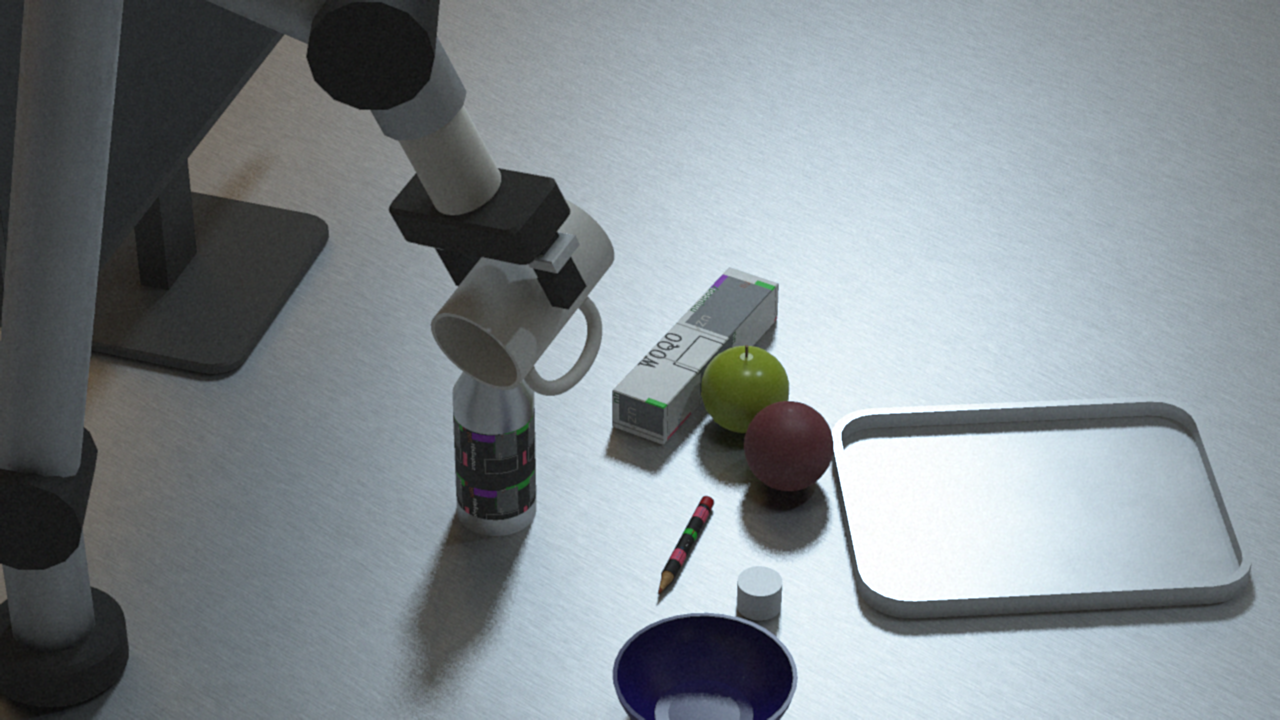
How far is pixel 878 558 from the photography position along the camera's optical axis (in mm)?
2257

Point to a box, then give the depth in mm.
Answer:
[689, 353], 2397 mm

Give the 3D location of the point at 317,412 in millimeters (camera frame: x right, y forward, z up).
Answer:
(-247, 2394, -40)

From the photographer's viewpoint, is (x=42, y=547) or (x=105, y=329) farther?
(x=105, y=329)

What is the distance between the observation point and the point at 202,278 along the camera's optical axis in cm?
251.6

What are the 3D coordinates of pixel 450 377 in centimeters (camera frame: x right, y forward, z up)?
(-14.8, 243.0, -1.4)

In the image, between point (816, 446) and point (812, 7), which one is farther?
point (812, 7)

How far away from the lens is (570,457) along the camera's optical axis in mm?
2352

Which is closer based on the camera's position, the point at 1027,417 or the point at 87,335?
the point at 87,335

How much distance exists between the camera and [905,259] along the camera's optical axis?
256.0 cm

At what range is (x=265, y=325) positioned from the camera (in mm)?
2471

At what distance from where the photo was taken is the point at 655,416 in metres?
2.352

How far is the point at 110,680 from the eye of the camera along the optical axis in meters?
2.142

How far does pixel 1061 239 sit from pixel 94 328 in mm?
793

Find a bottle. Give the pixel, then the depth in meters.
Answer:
(494, 456), 2.234 meters

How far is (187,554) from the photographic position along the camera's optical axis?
2.261 m

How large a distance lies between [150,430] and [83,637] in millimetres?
278

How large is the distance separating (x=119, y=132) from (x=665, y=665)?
0.584m

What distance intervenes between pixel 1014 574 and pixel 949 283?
362 millimetres
